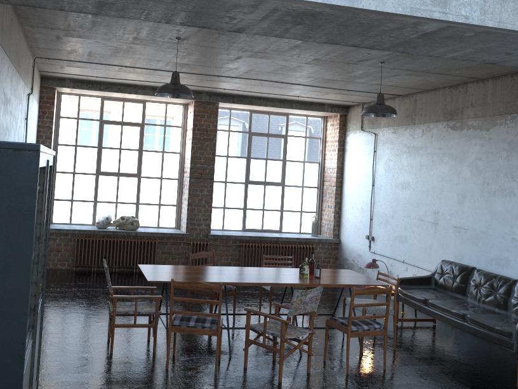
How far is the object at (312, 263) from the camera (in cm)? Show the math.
Endpoints: (312, 252), (311, 277)
Physical size ≈ 33.2 cm
Apparent size = sqrt((312 - 311)^2 + (277 - 252)^2) = 25 px
Focal length ≈ 560 px
Distance = focal length * physical size / apparent size = 560 * 33.2 / 25 = 743.7 cm
